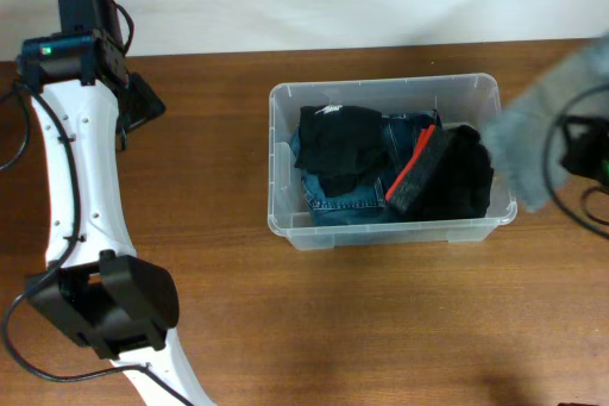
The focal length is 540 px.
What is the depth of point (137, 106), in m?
0.710
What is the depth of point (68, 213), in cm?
48.3
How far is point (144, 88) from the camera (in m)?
0.737
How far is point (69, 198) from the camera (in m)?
0.486
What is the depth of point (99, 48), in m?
0.533
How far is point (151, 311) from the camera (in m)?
0.510
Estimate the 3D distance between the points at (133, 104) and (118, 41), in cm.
10.7
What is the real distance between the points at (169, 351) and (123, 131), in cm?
30.5
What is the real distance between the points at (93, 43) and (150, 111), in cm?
19.5
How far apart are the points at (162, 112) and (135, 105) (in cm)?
4.1
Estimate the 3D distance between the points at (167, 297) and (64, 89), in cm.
22.0
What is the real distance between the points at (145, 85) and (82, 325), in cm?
36.5
